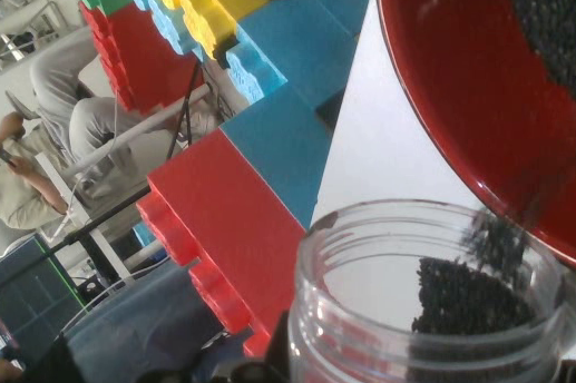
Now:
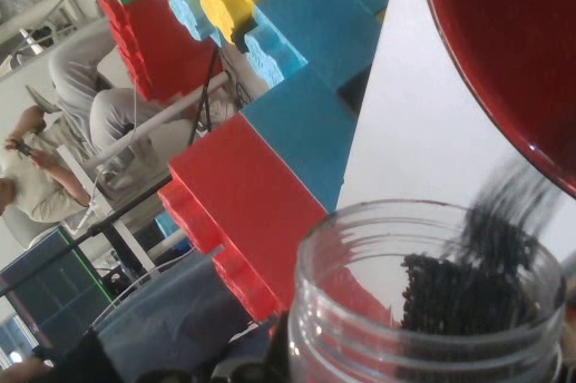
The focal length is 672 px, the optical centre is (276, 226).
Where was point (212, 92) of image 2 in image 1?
[193, 104]
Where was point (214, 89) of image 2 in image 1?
[195, 101]
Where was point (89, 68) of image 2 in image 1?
[70, 76]
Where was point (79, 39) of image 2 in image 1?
[61, 47]
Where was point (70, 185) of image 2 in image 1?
[48, 192]
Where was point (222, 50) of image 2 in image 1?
[204, 64]
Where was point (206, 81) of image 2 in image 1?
[188, 93]
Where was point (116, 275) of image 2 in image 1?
[92, 284]
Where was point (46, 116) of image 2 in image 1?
[25, 122]
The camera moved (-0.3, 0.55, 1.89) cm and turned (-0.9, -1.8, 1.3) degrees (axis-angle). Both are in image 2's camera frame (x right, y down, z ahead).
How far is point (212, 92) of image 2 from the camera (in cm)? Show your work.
Same point in image 1: (193, 104)
Lens distortion: small
Corrected for the turn = (193, 104) rotated by (0.9, 1.8, -1.3) degrees = (211, 95)
Shift in y = 95 - 92 = 3 px, too small to triangulate
Depth ~ 257.3 cm
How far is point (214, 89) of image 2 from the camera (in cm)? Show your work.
Same point in image 1: (195, 101)
Lens distortion: small
Corrected for the turn = (195, 101) rotated by (0.9, 1.8, -1.3) degrees = (213, 92)
Shift in y = 92 - 89 = 3 px, too small to triangulate
Depth ~ 255.4 cm
